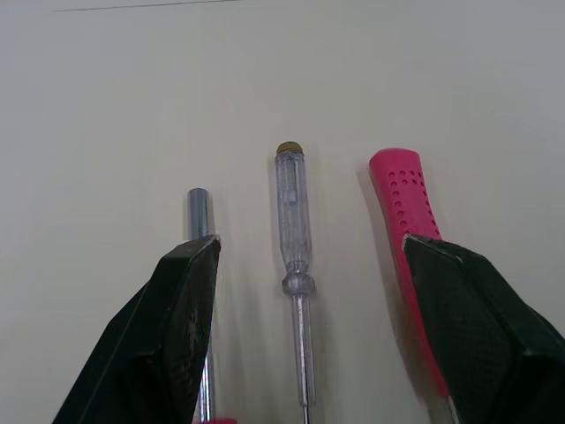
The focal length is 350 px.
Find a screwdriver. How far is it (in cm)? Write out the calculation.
Location: (298, 286)
Edges: (282, 283), (314, 281)
Span in the image = sqrt((314 - 282)^2 + (283 - 281)^2) = 32 px
True span: about 1.2 cm
Depth = focal length * true span / span in the image = 350 * 1.2 / 32 = 13.1 cm
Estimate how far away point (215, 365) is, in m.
0.124
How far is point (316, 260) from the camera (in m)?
0.144
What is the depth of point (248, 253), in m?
0.146
